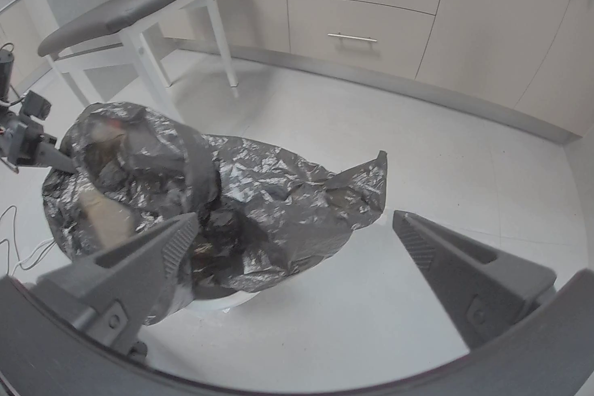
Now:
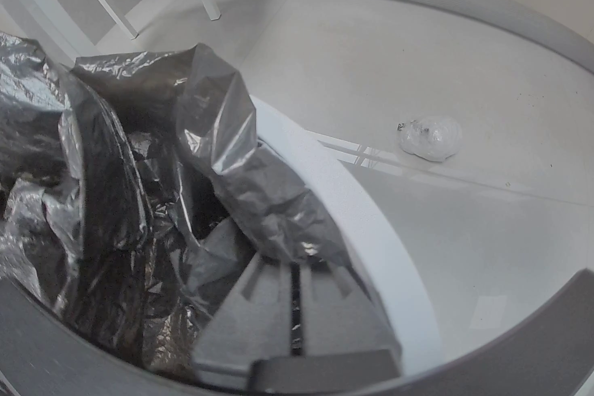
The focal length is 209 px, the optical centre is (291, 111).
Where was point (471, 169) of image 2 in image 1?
[386, 200]
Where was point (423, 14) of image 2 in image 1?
[378, 96]
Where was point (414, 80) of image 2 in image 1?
[358, 144]
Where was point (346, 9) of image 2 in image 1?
[324, 91]
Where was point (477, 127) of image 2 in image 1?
[396, 175]
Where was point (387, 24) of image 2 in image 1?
[349, 104]
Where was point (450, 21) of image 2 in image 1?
[397, 102]
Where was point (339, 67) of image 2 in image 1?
[312, 133]
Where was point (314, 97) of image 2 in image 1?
[294, 150]
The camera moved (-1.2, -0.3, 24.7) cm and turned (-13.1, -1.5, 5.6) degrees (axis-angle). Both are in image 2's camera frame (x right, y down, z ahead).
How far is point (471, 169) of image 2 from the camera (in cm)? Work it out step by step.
In image 1: (386, 200)
Lens distortion: too large to triangulate
Depth ≈ 25.6 cm
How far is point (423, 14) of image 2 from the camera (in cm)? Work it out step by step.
In image 1: (378, 96)
Lens distortion: too large to triangulate
Depth ≈ 45.8 cm
